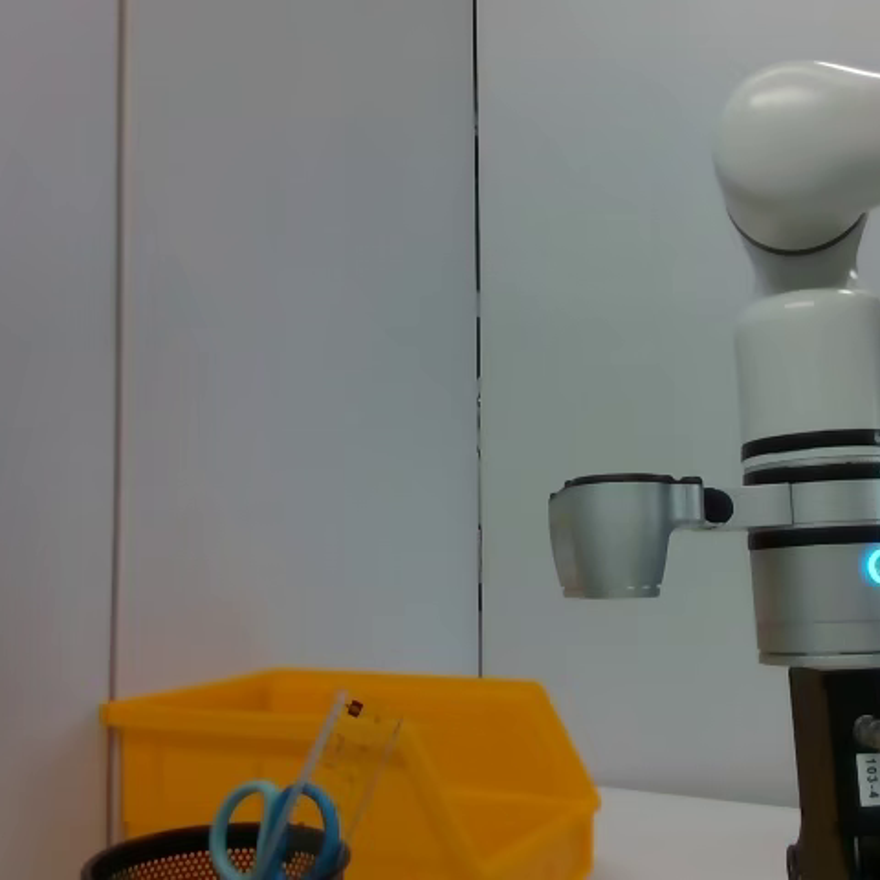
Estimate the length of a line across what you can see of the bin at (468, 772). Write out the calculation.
True size ≈ 24.0 cm
Edge pixels: (122, 768), (589, 782)
Apparent size = sqrt((589 - 122)^2 + (782 - 768)^2) = 467 px
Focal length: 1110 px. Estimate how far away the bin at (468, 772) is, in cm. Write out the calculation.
Distance from the camera = focal length * true size / apparent size = 1110 * 24.0 / 467 = 57.0 cm
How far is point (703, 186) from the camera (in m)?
0.878
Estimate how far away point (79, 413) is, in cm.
56.2
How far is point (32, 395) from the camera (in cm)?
53.7
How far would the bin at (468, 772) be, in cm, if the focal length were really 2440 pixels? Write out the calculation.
Distance from the camera = focal length * true size / apparent size = 2440 * 24.0 / 467 = 125.4 cm
